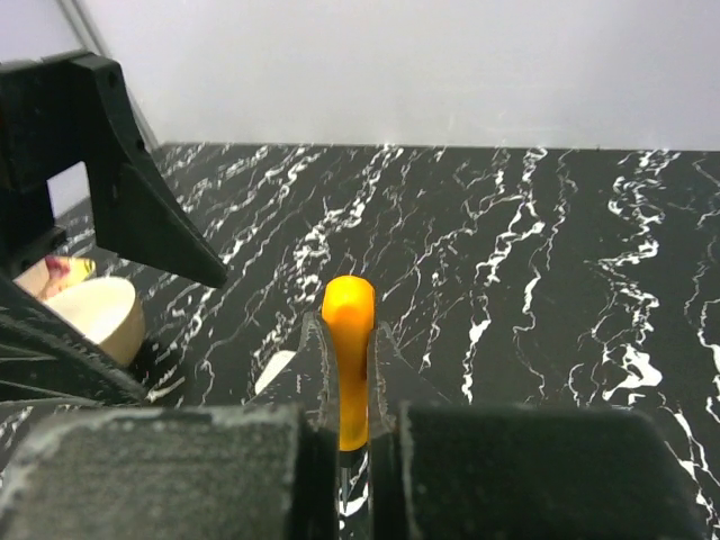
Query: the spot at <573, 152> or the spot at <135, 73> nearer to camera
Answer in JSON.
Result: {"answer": "spot at <573, 152>"}
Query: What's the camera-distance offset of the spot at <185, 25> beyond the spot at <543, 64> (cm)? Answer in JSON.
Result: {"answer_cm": 15.7}
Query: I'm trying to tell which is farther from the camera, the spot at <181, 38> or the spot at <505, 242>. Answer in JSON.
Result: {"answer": "spot at <181, 38>"}
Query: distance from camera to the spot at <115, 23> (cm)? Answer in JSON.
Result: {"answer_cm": 74.4}
